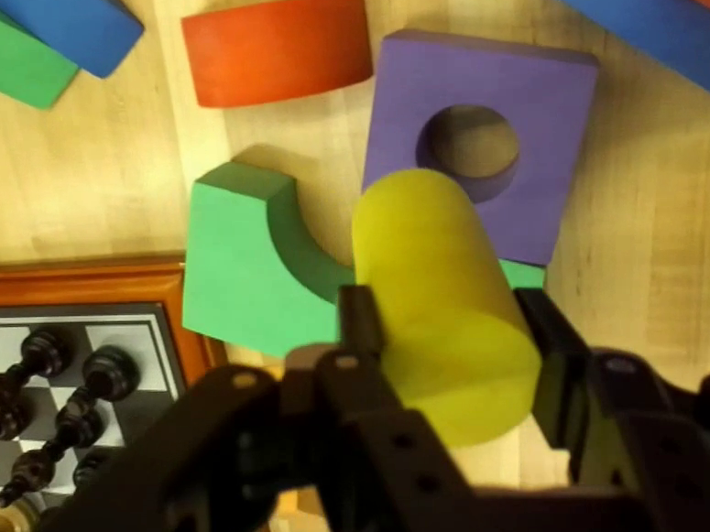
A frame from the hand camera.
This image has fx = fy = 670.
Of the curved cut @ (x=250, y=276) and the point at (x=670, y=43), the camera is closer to the point at (x=670, y=43).
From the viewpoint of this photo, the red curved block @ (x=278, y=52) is 25.5 cm away.
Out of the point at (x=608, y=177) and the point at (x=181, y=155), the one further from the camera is the point at (x=181, y=155).
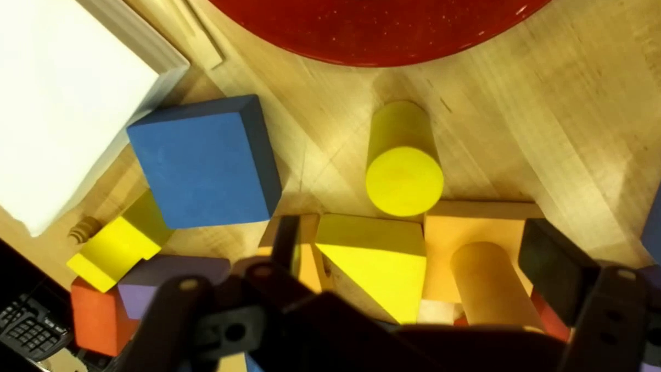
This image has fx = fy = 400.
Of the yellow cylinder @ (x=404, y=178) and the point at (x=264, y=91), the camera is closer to the yellow cylinder @ (x=404, y=178).
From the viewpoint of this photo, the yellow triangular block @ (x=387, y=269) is 26.7 cm away.
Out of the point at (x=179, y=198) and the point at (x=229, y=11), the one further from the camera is the point at (x=179, y=198).
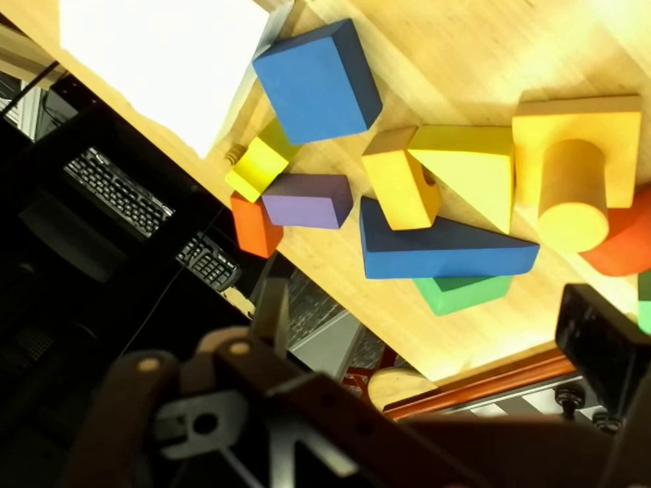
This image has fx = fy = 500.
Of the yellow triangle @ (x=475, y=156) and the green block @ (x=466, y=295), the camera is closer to the yellow triangle.
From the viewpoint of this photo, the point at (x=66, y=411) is 79.2 cm away.
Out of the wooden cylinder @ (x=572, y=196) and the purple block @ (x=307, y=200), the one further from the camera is the purple block.
